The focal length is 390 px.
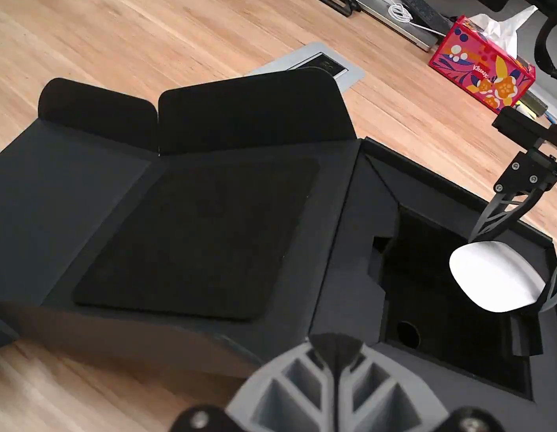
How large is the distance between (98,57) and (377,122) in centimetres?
42.7

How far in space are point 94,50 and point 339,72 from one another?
407mm

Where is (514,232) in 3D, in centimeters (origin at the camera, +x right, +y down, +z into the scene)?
(21.5, 1.3, 32.0)

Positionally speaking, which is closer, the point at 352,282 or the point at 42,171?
the point at 352,282

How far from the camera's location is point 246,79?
31.4 cm

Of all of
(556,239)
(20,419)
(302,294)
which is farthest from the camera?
(556,239)

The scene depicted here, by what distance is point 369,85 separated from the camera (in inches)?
28.10

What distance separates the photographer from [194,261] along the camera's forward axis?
25.7 cm

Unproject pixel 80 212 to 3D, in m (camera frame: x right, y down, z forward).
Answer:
(-0.177, -0.004, 0.350)

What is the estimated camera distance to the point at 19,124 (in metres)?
0.414

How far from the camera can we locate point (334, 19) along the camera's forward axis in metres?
0.857

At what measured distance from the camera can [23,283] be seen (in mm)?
298

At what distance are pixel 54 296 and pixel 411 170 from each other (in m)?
0.301

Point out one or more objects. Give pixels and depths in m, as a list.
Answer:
- mouse (491,283): 0.233 m

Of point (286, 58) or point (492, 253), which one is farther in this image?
point (286, 58)

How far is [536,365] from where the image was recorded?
0.769ft

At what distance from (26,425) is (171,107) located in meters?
0.280

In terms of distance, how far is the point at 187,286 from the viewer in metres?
0.242
